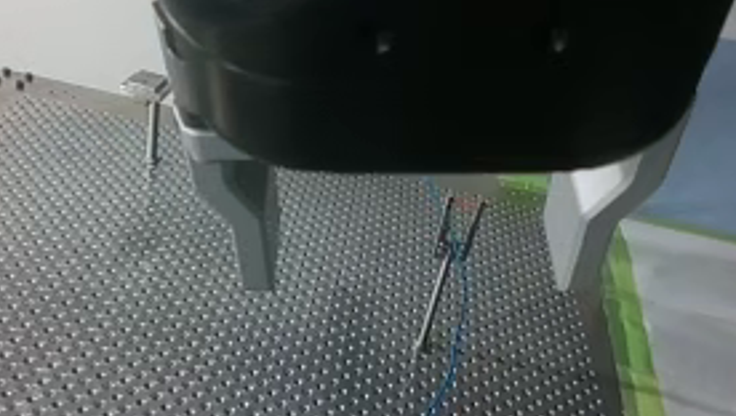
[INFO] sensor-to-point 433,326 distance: 31.9in
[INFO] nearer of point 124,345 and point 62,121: Point 124,345
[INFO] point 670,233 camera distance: 43.2in
